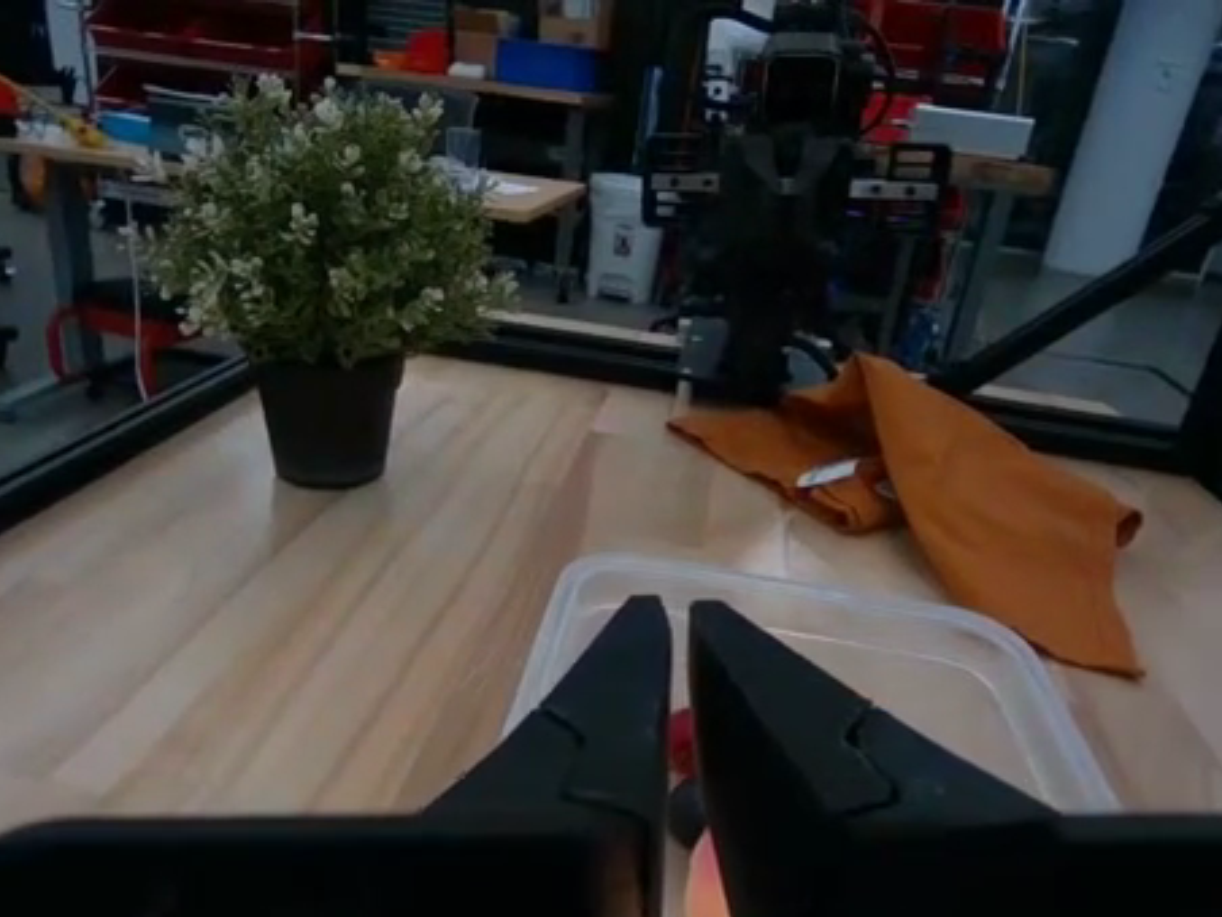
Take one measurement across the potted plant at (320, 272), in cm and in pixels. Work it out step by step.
Real span ≈ 13.8 cm
Endpoints: (226, 334), (458, 184)
Span in the image = √((458 − 226)² + (334 − 184)²) = 276 px
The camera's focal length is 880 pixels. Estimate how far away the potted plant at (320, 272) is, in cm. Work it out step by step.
Distance from the camera = focal length × real span ÷ span in the image = 880 × 13.8 ÷ 276 = 44.0 cm
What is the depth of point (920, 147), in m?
0.54
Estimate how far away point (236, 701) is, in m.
0.34
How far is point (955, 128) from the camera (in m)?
2.34
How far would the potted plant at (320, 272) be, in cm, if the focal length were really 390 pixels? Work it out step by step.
Distance from the camera = focal length × real span ÷ span in the image = 390 × 13.8 ÷ 276 = 19.5 cm
